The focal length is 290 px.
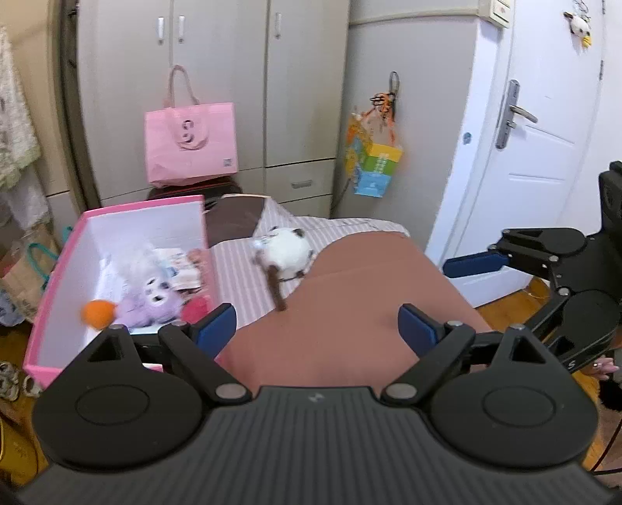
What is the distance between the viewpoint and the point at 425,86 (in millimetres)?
726

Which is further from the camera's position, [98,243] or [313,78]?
[313,78]

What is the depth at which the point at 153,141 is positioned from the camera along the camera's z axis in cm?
81.3

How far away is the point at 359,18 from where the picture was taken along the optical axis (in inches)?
36.54

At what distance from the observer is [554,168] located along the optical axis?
84.9 cm

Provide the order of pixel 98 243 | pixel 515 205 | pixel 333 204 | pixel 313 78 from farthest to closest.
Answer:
pixel 333 204, pixel 313 78, pixel 515 205, pixel 98 243

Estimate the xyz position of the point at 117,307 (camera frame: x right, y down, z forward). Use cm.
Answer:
(-26.3, 9.1, 31.7)

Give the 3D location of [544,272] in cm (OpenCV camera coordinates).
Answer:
(17.0, 2.4, 16.4)

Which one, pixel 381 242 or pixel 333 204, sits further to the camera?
pixel 333 204

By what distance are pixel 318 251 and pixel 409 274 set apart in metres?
0.16

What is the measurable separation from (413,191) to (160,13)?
3.442 ft

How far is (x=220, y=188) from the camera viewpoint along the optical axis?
37.29 inches

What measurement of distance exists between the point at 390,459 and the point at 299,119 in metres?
1.21

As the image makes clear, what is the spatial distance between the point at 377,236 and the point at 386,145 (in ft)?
1.34

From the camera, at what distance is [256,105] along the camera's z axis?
1.01 meters

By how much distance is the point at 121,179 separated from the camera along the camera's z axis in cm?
89.9

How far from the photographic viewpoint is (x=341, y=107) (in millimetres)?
1197

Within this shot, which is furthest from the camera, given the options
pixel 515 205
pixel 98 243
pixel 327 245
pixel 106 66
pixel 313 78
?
pixel 313 78

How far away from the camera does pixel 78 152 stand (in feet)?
2.62

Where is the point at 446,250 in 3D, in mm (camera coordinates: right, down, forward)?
(439, 37, 900)

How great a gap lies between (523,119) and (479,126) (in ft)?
0.71

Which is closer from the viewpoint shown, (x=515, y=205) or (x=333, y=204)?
(x=515, y=205)

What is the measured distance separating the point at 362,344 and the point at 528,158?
0.91 meters
